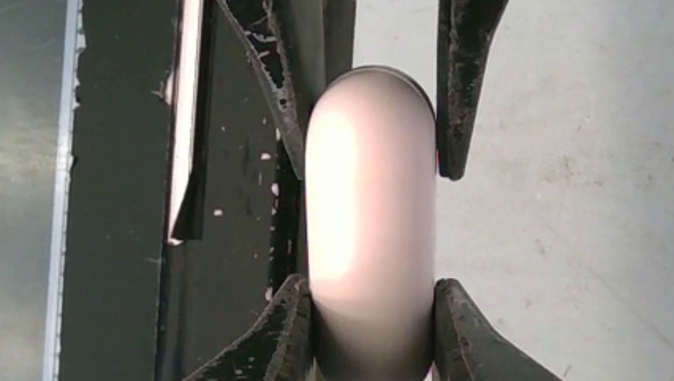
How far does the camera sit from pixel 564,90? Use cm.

31.7

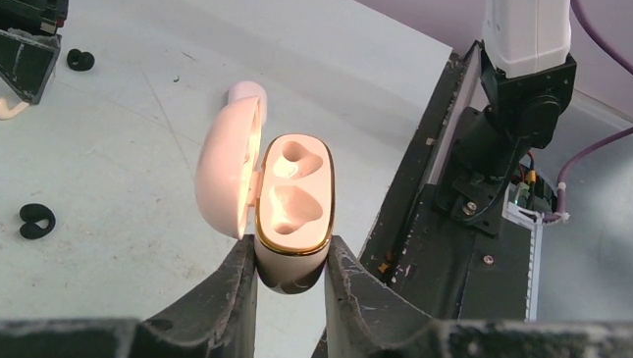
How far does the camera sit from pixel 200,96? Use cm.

44.0

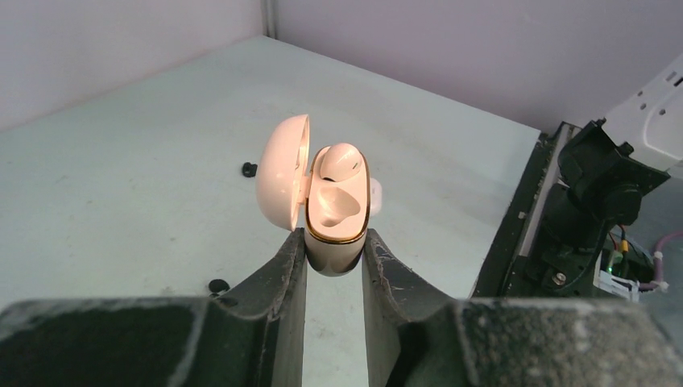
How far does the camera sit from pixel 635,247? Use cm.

44.0

